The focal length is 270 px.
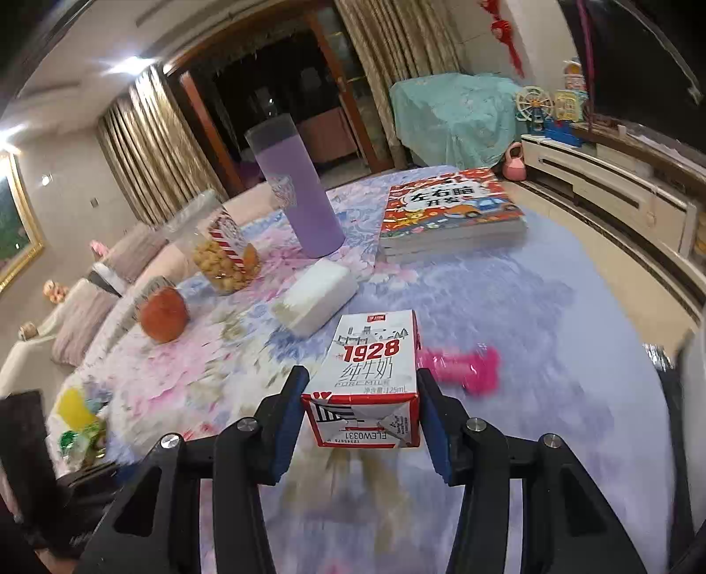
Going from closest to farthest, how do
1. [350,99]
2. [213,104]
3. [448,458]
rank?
1. [448,458]
2. [350,99]
3. [213,104]

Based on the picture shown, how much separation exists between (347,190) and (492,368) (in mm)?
493

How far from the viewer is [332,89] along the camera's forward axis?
257.2 cm

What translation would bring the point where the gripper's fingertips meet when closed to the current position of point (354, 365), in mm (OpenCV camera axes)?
(-3, -10, -17)

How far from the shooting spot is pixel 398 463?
0.136 m

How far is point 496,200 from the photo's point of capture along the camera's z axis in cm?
27.0

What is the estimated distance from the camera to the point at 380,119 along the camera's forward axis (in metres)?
2.076

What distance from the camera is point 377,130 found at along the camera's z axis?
2.222 meters

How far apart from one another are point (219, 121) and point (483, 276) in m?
3.668

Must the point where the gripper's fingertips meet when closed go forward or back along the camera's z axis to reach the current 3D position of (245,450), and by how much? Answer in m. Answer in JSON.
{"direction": "back", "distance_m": 0.064}

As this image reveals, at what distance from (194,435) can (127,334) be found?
1.564 feet

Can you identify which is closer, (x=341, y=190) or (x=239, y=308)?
(x=239, y=308)

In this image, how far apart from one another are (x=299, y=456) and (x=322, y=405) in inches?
3.65

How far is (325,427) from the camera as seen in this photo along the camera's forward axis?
9.9 cm

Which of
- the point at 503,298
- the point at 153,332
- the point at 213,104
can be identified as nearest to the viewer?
the point at 503,298

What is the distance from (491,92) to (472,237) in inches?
69.03

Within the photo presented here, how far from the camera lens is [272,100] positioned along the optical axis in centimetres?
257.5

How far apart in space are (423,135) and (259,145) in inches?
69.75

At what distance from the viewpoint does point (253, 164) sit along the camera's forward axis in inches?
117.70

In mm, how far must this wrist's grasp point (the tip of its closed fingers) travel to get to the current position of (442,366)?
66

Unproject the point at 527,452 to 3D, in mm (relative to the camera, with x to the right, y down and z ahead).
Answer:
(51, 45, 61)

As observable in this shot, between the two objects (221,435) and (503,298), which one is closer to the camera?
(221,435)

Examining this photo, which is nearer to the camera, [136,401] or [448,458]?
[448,458]

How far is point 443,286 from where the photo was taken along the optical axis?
23.9 cm

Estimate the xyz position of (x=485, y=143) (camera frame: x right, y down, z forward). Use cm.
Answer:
(77.4, -97.8, 132.1)

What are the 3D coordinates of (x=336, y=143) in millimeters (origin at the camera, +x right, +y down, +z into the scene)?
(-285, -2106, 3134)

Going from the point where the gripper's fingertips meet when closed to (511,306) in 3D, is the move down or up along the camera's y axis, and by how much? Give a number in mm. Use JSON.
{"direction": "up", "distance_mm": 34}
